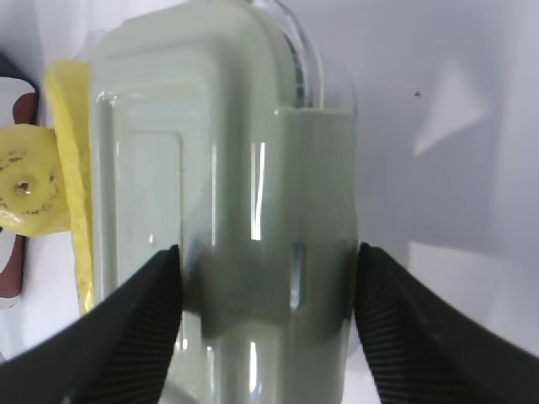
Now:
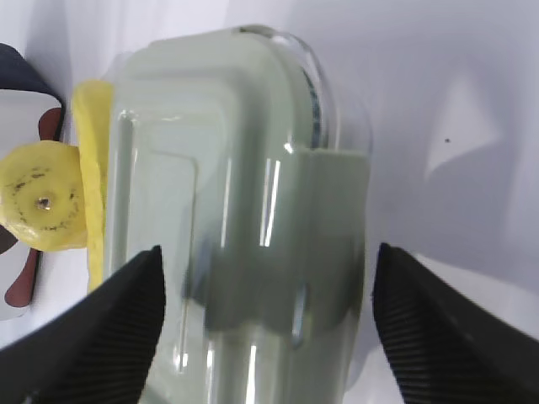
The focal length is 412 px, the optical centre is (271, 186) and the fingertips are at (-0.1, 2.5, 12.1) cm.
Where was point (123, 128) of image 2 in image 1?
[102, 111]
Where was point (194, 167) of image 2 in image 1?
[178, 142]
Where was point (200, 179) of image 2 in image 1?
[186, 153]
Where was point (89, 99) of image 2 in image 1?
[61, 77]
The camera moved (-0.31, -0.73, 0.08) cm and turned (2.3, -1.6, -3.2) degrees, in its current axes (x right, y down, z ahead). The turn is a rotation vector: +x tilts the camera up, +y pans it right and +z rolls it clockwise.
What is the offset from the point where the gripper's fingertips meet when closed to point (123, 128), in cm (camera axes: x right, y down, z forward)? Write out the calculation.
In image 1: (102, 111)
Lens distortion: small
Without the rotation = (102, 111) rotated by (-2.3, 1.6, 3.2) degrees = (120, 120)
Parallax in y = 120 − 128 = -8 px, too small to triangulate
Estimated depth ≈ 14.0 cm
Right of the camera = (x − centre x) × depth ÷ focal length = (123 − 271) × 14.0 ÷ 412 = -5.0 cm
Down from the camera = (y − centre y) × depth ÷ focal length = (128 − 186) × 14.0 ÷ 412 = -2.0 cm
From the fingertips = (right, down, depth) − fingertips = (-5.0, -2.0, 14.0) − (-0.1, 2.5, 12.1) = (-4.9, -4.5, 1.9) cm
Between the fingers? no
